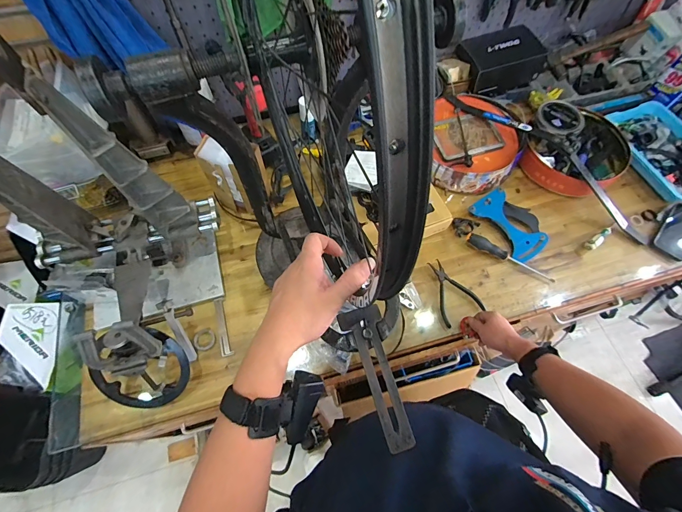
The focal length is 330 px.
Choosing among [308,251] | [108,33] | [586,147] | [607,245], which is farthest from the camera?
[586,147]

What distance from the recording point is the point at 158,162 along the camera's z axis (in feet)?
3.066

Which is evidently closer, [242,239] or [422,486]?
[422,486]

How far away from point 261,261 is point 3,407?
1169 millimetres

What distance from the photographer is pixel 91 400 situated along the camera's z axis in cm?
64.0

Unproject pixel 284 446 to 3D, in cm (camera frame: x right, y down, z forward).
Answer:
(-21.3, 71.8, 123.3)

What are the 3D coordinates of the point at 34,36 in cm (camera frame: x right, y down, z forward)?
(-66.5, -47.6, 71.6)

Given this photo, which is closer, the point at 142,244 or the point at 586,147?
the point at 142,244

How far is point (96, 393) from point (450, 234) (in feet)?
2.823

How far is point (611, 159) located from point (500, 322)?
2.303 feet

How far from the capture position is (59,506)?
4.067 ft

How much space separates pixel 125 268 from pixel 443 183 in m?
0.787

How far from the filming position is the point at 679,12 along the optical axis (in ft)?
3.277

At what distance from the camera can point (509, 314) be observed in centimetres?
78.1

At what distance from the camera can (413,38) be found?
0.130 meters

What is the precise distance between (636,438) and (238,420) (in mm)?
436

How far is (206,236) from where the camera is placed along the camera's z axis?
2.673 feet

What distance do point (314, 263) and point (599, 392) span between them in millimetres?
418

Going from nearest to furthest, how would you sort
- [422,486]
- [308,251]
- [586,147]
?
[422,486]
[308,251]
[586,147]

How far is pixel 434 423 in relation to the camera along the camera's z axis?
0.382 m

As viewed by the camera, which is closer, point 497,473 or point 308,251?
point 497,473

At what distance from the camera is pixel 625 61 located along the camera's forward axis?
1.063 m

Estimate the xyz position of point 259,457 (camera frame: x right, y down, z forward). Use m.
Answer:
(-0.078, 0.192, 0.313)
